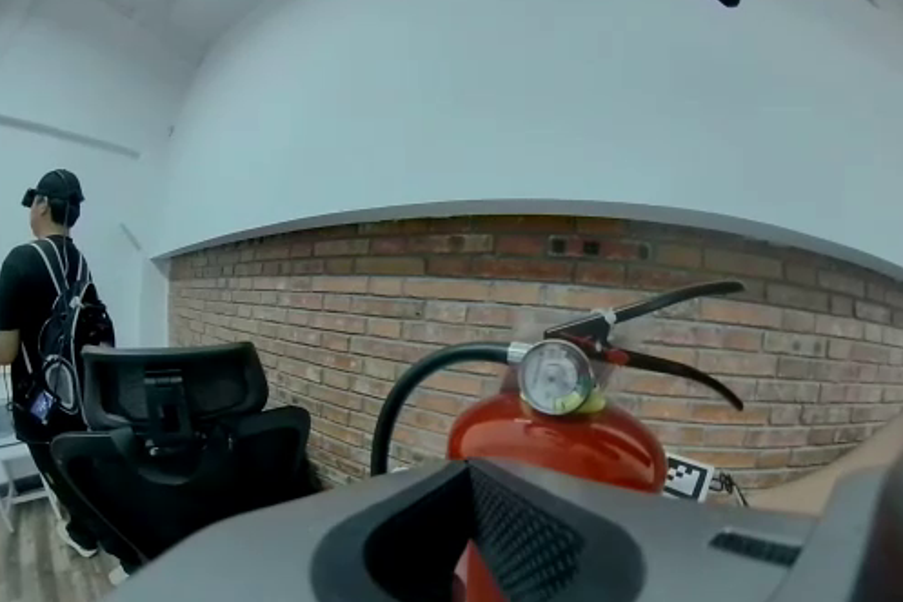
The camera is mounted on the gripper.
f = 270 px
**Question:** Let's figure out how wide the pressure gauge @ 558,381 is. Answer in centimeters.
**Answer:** 4 centimeters

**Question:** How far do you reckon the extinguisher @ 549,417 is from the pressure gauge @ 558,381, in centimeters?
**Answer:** 2 centimeters

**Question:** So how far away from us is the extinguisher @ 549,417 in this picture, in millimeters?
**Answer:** 129 millimeters

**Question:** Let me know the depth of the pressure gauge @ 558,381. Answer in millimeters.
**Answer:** 125 millimeters

